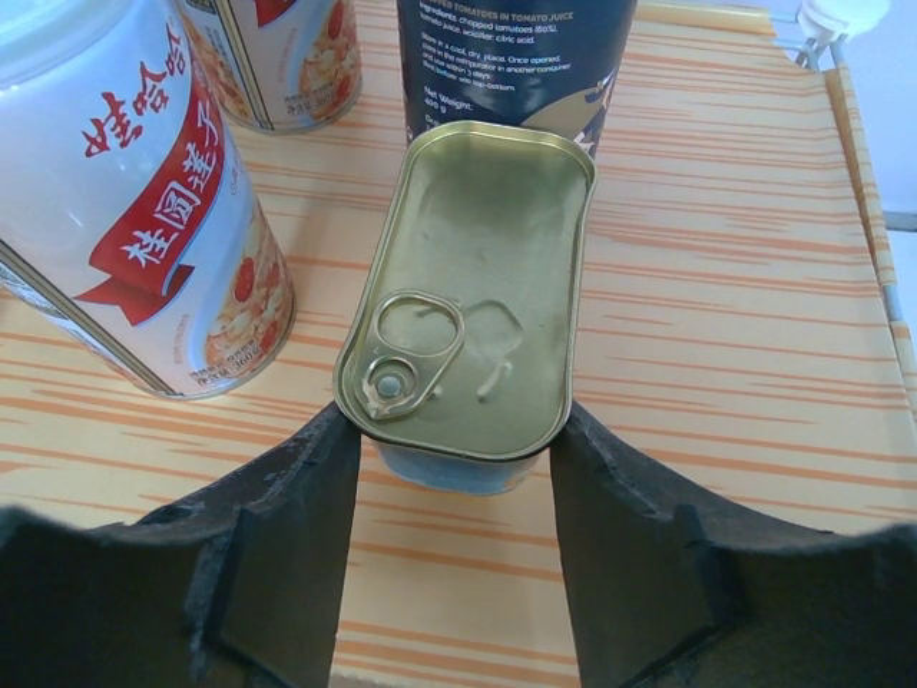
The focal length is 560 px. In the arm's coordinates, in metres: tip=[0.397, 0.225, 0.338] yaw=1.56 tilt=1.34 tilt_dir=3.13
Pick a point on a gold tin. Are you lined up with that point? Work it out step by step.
Gold tin: pixel (453, 371)
Spot straight below the gripper: (455, 407)
Gap right in the image ≈ 0.000 m
Gap up in the image ≈ -0.001 m
Image right, in the arm's axes = (cos(yaw), sin(yaw)) = (cos(1.56), sin(1.56)) = (0.011, 1.000)
Image up, in the arm's axes = (-sin(yaw), cos(yaw)) = (-1.000, 0.011)
Move = gap right · image right + gap up · image up = 0.000 · (0.011, 1.000) + (-0.001) · (-1.000, 0.011) = (0.001, 0.000) m
New position = tip + move = (0.397, 0.225) + (0.001, 0.000) = (0.398, 0.225) m
Distance to move = √(0.001² + 0.000²) = 0.001 m
Lined up (within 0.02 m)? 0.001 < 0.02, so yes
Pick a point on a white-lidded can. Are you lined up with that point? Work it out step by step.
White-lidded can: pixel (138, 242)
Spot straight below the gripper: (455, 407)
Gap right in the image ≈ -0.066 m
Gap up in the image ≈ 0.021 m
Image right, in the arm's axes = (cos(yaw), sin(yaw)) = (cos(1.56), sin(1.56)) = (0.011, 1.000)
Image up, in the arm's axes = (-sin(yaw), cos(yaw)) = (-1.000, 0.011)
Move = gap right · image right + gap up · image up = -0.066 · (0.011, 1.000) + 0.021 · (-1.000, 0.011) = (-0.022, -0.066) m
New position = tip + move = (0.397, 0.225) + (-0.022, -0.066) = (0.375, 0.159) m
Distance to move = √((-0.022)² + (-0.066)²) = 0.070 m
Lined up (within 0.02 m)? 0.070 ≥ 0.02, so no
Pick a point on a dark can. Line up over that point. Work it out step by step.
Dark can: pixel (533, 65)
Spot straight below the gripper: (455, 407)
Gap right in the image ≈ 0.022 m
Gap up in the image ≈ 0.084 m
Image right, in the arm's axes = (cos(yaw), sin(yaw)) = (cos(1.56), sin(1.56)) = (0.011, 1.000)
Image up, in the arm's axes = (-sin(yaw), cos(yaw)) = (-1.000, 0.011)
Move = gap right · image right + gap up · image up = 0.022 · (0.011, 1.000) + 0.084 · (-1.000, 0.011) = (-0.084, 0.023) m
New position = tip + move = (0.397, 0.225) + (-0.084, 0.023) = (0.313, 0.248) m
Distance to move = √((-0.084)² + 0.023²) = 0.087 m
Already lined up (within 0.02 m)? 0.087 ≥ 0.02, so no
